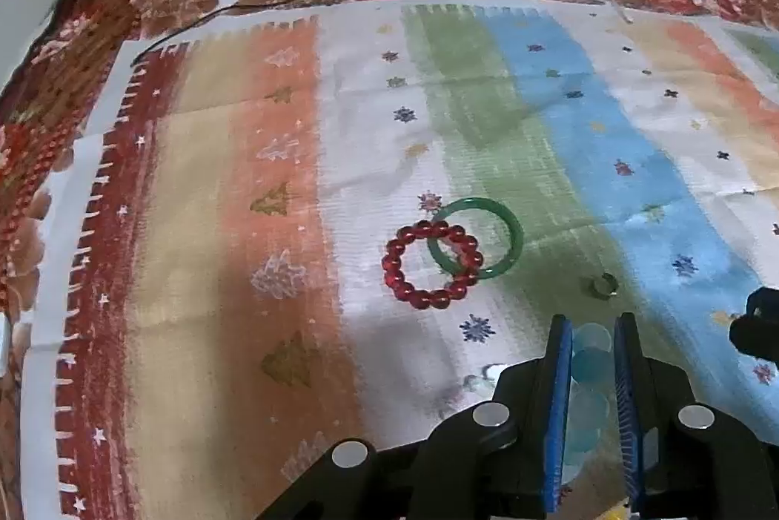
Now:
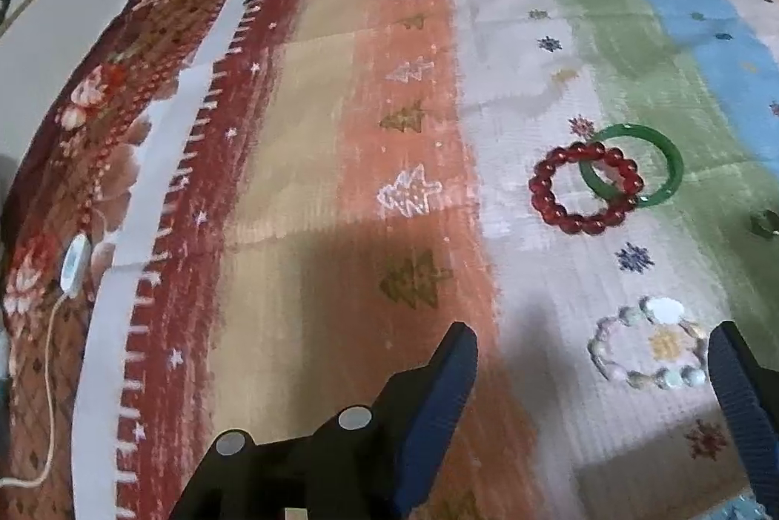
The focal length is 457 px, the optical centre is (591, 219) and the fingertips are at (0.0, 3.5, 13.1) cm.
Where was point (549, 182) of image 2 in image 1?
[399, 261]
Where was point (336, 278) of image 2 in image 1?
[223, 360]
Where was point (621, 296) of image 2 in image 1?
[465, 365]
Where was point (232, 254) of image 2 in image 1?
[134, 337]
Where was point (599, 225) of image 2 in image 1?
[444, 300]
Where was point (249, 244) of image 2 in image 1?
[147, 328]
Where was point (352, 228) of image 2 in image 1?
[233, 313]
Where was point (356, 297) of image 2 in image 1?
[242, 378]
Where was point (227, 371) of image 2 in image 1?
[144, 448]
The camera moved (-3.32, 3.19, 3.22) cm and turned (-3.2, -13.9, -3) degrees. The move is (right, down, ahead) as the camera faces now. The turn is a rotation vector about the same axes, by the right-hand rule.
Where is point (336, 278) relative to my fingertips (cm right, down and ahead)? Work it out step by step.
In image 1: (223, 360)
Lens distortion: too large to triangulate
Depth by eye ≈ 23.8 cm
Right of the camera ≈ -15.1 cm
Down from the camera ≈ 3.5 cm
Offset = (right, down, depth) - fingertips = (-15.1, 3.5, 23.8) - (0.0, 3.5, 13.1) = (-15.1, 0.0, 10.7) cm
Between the fingers? no
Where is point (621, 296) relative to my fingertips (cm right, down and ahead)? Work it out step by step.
In image 1: (465, 365)
Lens distortion: too large to triangulate
Depth by eye ≈ 26.3 cm
Right of the camera = (x - centre x) · depth / focal length = (621 - 591) · 26.3 / 457 = 1.7 cm
Down from the camera = (y - centre y) · depth / focal length = (296 - 219) · 26.3 / 457 = 4.4 cm
Offset = (right, down, depth) - fingertips = (1.7, 4.4, 26.3) - (0.0, 3.5, 13.1) = (1.7, 0.9, 13.2) cm
Between the fingers? no
